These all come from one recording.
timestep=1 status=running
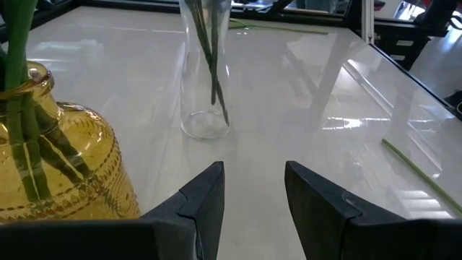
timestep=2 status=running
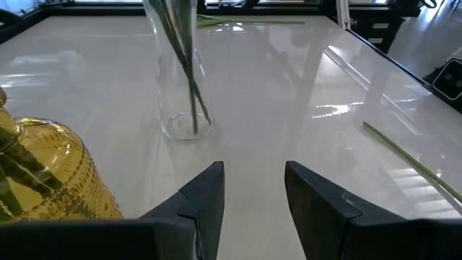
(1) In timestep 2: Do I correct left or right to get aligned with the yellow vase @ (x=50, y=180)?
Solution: left
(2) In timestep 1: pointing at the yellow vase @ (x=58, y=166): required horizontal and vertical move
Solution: left 8.8 centimetres and up 0.6 centimetres
